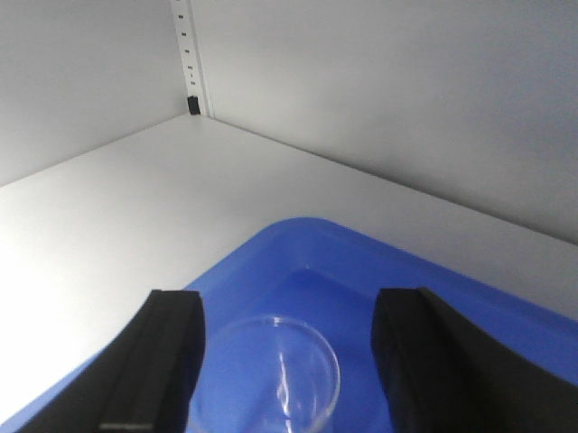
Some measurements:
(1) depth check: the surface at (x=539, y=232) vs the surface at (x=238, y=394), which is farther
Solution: surface at (x=539, y=232)
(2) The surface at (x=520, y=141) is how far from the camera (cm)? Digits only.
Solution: 34.6
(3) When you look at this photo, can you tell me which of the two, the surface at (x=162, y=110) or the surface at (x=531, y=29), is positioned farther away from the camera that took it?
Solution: surface at (x=162, y=110)
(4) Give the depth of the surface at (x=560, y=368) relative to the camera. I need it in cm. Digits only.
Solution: 25.0
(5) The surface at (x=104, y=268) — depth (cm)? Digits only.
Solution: 35.0
